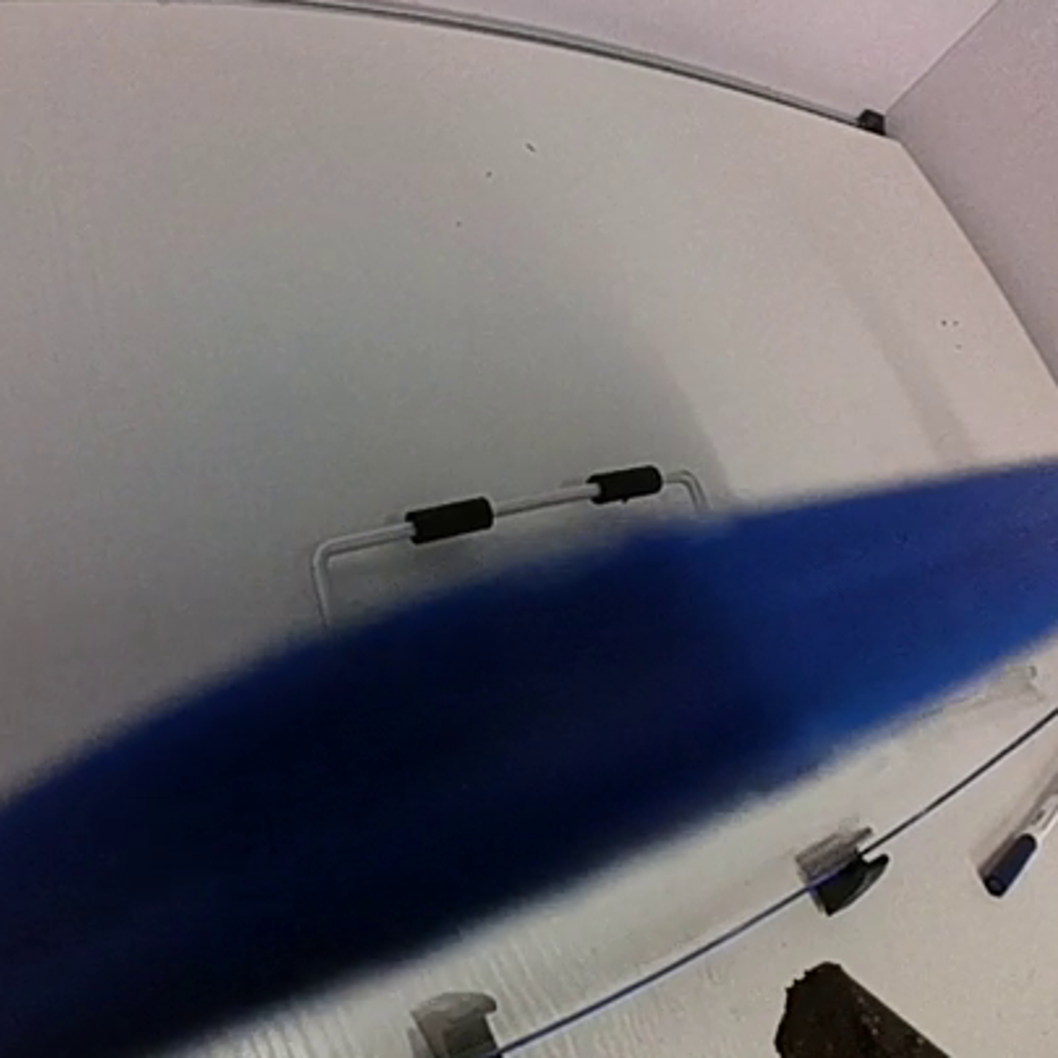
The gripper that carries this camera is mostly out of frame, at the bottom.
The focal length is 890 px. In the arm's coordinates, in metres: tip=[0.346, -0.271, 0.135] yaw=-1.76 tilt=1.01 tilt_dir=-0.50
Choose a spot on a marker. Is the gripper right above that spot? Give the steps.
Marker: pixel (1004, 868)
Where the gripper would land: (213, 1001)
Error right in the image ~ 0.334 m
Error up in the image ~ 0.037 m
Image right, in the arm's axes = (cos(yaw), sin(yaw)) = (cos(-1.76), sin(-1.76)) = (-0.188, -0.982)
Image up, in the arm's axes = (-sin(yaw), cos(yaw)) = (0.982, -0.188)
Move = error right * image right + error up * image up = 0.334 * (-0.188, -0.982) + 0.037 * (0.982, -0.188) = (-0.026, -0.335) m
Goal = tip + move = (0.346, -0.271) + (-0.026, -0.335) = (0.320, -0.606) m
Distance to move = sqrt((-0.026)**2 + (-0.335)**2) = 0.336 m
Lined up (within 0.02 m)? 0.336 >= 0.02, so no
